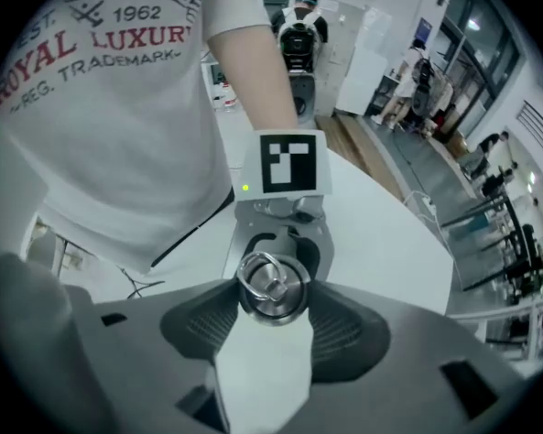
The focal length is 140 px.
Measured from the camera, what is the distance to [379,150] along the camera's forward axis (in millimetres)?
1321

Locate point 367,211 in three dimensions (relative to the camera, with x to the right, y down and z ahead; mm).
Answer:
(231, -11, 289)

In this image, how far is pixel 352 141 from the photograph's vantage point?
1.405 m

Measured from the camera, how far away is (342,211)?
289 mm

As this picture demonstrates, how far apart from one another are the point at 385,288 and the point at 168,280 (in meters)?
0.423

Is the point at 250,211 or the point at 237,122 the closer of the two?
the point at 250,211

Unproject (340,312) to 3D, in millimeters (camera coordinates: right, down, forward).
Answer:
(39, 56, 66)

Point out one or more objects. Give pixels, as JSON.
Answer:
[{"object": "lid", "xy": [275, 287]}]

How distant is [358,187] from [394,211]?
0.120 m

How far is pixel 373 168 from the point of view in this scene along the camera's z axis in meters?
1.169

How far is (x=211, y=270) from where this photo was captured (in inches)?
8.94

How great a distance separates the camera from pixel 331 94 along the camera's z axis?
4.671 feet

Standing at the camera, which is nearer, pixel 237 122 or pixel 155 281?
pixel 155 281

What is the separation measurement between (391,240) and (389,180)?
1308 mm

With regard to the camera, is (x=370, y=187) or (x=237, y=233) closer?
(x=237, y=233)

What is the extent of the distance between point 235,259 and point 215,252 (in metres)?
0.125

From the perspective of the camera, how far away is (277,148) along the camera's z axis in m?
0.105

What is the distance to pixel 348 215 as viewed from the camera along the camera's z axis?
0.284m
